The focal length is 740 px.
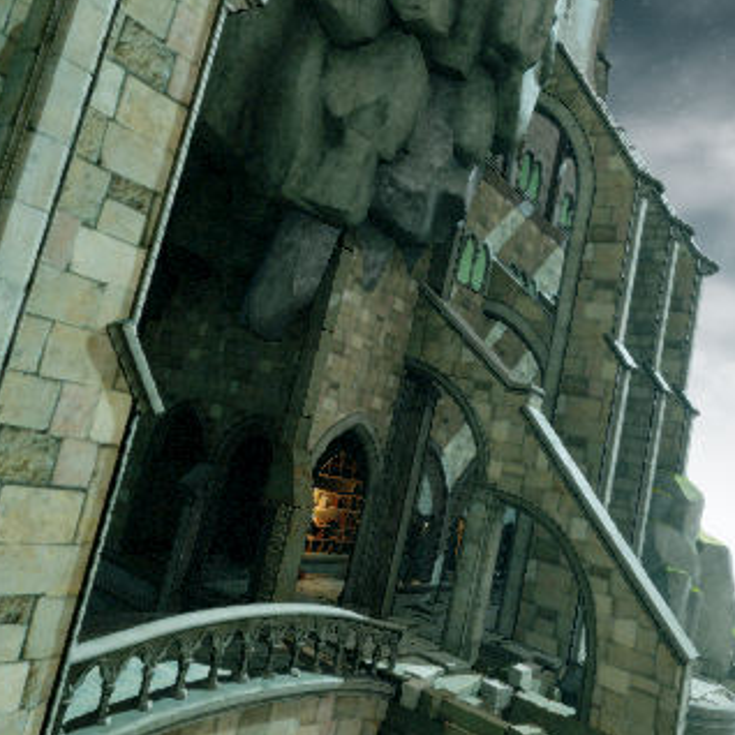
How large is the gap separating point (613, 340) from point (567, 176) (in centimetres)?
1171

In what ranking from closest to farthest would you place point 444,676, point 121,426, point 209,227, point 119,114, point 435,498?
point 119,114 < point 121,426 < point 444,676 < point 209,227 < point 435,498

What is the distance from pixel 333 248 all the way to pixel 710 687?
60.3 ft

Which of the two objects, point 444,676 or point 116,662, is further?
point 444,676

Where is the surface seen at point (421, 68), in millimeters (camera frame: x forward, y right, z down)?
(20202, 1554, -8466)

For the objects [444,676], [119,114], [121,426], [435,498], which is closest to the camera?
[119,114]

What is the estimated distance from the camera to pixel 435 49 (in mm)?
20234

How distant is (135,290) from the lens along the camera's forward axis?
32.6 ft

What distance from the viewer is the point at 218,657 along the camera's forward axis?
1303 cm

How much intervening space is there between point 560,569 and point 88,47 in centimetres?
2032

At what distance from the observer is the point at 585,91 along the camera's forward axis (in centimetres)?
2644

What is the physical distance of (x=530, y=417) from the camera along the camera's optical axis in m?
20.6

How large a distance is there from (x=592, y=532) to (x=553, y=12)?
14.6 metres

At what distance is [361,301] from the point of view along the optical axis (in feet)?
70.8

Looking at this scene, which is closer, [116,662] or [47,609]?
[47,609]

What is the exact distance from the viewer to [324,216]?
20096mm

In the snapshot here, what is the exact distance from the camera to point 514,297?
2659 cm

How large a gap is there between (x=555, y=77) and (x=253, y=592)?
833 inches

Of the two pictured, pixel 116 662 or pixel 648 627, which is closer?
pixel 116 662

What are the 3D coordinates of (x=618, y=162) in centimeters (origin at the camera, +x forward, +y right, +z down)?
(2520, 877, -719)

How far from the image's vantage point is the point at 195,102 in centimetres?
1017

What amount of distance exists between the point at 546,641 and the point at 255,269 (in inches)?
570

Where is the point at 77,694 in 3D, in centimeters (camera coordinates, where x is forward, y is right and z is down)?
(1273, -478, 535)
